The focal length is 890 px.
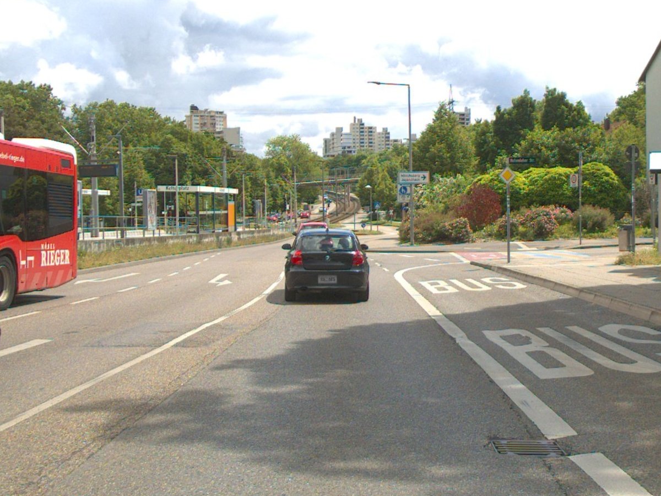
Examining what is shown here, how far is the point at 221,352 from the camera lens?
10.8 m

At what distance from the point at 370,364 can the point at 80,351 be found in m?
3.61

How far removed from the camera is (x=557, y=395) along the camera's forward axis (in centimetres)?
807

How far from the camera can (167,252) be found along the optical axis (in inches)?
1455

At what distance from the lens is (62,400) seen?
802 centimetres

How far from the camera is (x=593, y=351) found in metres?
10.3

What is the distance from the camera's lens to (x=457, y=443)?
6.34 m

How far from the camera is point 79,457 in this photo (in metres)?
6.09

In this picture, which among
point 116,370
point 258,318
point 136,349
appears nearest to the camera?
point 116,370

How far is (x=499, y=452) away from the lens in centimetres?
622

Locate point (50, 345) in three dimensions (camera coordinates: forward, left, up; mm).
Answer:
(11435, 3509, -1161)

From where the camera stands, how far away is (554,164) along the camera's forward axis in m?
65.1

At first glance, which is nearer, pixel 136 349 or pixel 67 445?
pixel 67 445

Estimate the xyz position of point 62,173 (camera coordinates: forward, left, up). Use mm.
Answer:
(17894, 5292, 1417)

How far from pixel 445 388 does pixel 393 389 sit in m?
0.49

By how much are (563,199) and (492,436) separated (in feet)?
166

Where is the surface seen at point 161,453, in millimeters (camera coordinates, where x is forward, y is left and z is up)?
(6206, 1160, -1342)

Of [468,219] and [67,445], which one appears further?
[468,219]

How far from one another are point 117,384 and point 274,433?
8.30 ft

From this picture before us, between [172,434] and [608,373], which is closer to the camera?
[172,434]

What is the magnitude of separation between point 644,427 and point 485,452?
1378 millimetres

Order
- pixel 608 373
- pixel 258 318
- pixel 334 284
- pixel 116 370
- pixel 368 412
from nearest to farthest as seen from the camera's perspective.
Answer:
pixel 368 412 → pixel 608 373 → pixel 116 370 → pixel 258 318 → pixel 334 284

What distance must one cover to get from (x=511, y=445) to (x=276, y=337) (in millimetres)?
6019
